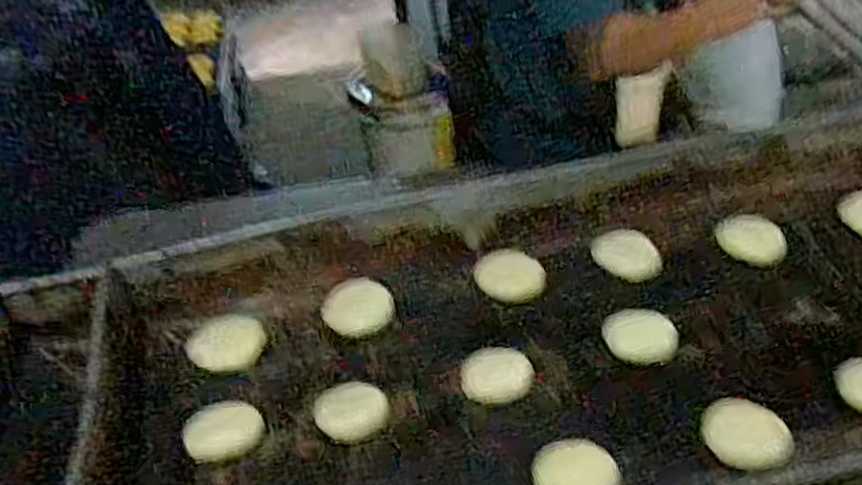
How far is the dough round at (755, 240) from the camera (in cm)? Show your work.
Edges: (714, 228), (787, 254)
Actual span: about 7.3 cm
Span in pixels = sqrt((787 - 714)^2 + (254 - 228)^2) = 77 px
Focal length: about 780 px
Distance from the camera = focal length * actual span / span in pixels = 780 * 7.3 / 77 = 73.9 cm
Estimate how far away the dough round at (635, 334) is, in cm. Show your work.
Edges: (601, 336), (678, 336)
Actual span: about 6.4 cm
Span in pixels = 678 - 601 = 77 px
Distance from the camera = focal length * actual span / span in pixels = 780 * 6.4 / 77 = 64.8 cm
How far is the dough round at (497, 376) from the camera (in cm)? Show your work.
Edges: (459, 376), (535, 376)
Actual span: about 6.0 cm
Span in pixels = 535 - 459 = 76 px
Distance from the camera = focal length * actual span / span in pixels = 780 * 6.0 / 76 = 61.6 cm
